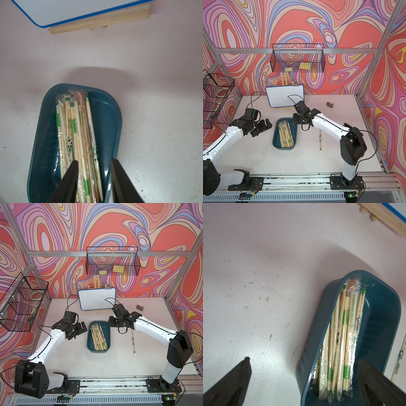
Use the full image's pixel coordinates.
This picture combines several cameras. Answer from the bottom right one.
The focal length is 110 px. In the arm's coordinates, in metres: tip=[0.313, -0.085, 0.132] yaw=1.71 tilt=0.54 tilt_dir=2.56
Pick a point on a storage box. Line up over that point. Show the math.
Storage box: pixel (386, 311)
Going straight down, the gripper lands at: (278, 328)
Offset right in the image: about 0.228 m
Offset up in the image: about 0.022 m
Image right, in the arm's axes = (cos(yaw), sin(yaw)) = (cos(1.71), sin(1.71)) = (-0.139, 0.990)
Image up, in the arm's axes = (-sin(yaw), cos(yaw)) = (-0.990, -0.139)
Move = offset right * image right + offset up * image up = 0.228 * (-0.139, 0.990) + 0.022 * (-0.990, -0.139) = (-0.053, 0.223) m
New position = tip + move = (0.313, -0.085) + (-0.053, 0.223) = (0.260, 0.138) m
Length of the move = sqrt((-0.053)^2 + 0.223^2) = 0.229 m
Lined up to begin with (within 0.02 m)? 0.229 >= 0.02, so no
